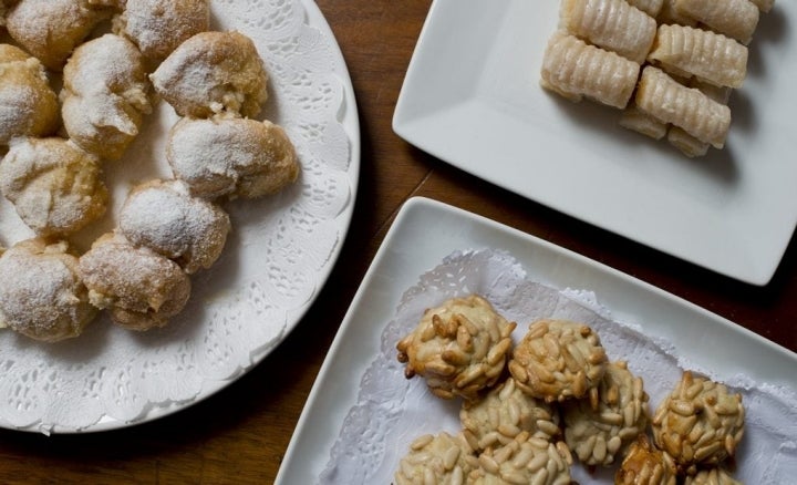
> How wide is the pine nut cookie @ [458, 348] from the gripper's point of view?
1.4 in
> Need the sugar-dusted pastry @ [231, 156]'s length.
1.8 in
> Any idea how wide the sugar-dusted pastry @ [231, 156] is?
1.1 in
> Depth reading at the sugar-dusted pastry @ [231, 156]?
15.5 in
> Distance of the sugar-dusted pastry @ [231, 156] relative to the pine nut cookie @ [458, 348]?
4.1 in
